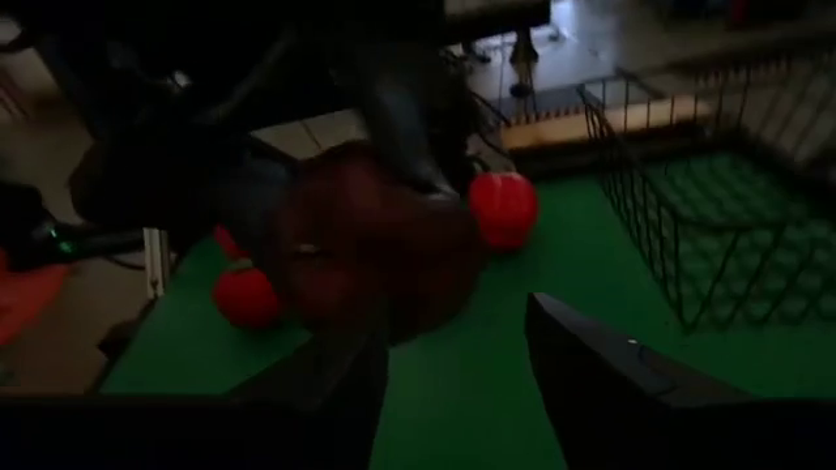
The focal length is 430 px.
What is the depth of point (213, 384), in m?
0.380
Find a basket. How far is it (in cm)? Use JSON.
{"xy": [707, 150], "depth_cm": 53.9}
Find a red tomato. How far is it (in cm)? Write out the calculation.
Pixel: (503, 195)
Endpoints: (503, 174), (503, 250)
Size in pixels = 250 - 174 = 76 px
Real size ~ 7.7 cm
Depth = focal length * real size / size in pixels = 430 * 7.7 / 76 = 43.6 cm
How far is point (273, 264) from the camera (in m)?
0.136
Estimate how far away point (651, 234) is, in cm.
43.5
